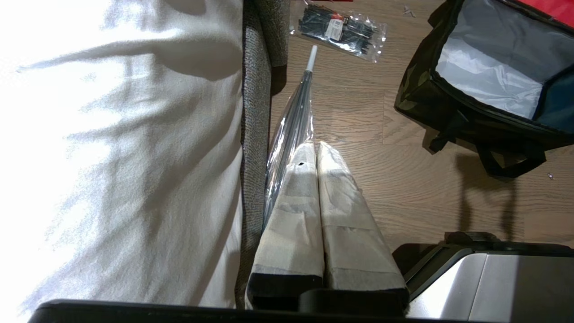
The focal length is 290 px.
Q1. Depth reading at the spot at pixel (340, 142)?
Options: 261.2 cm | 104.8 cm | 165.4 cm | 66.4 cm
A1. 66.4 cm

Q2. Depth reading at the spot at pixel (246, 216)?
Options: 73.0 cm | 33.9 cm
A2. 33.9 cm

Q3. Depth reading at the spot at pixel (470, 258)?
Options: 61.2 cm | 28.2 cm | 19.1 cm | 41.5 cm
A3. 41.5 cm

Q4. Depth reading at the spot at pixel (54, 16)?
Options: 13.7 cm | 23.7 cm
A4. 13.7 cm

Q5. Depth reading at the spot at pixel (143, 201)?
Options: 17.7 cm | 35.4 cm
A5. 17.7 cm

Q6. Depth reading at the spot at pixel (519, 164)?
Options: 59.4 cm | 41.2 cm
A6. 59.4 cm

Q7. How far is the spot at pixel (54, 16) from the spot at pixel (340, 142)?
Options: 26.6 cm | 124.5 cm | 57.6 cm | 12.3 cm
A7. 57.6 cm

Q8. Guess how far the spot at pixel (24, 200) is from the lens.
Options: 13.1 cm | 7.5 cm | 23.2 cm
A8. 13.1 cm

